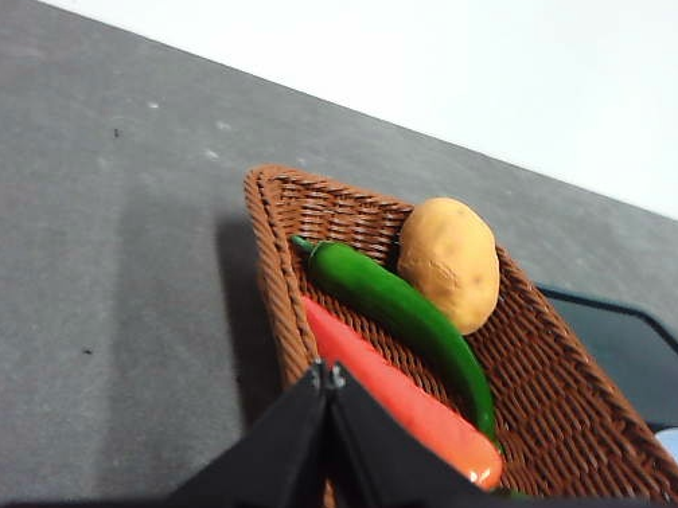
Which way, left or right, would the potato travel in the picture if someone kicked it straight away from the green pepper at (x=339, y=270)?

Right.

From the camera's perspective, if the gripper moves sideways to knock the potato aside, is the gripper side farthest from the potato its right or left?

Left.

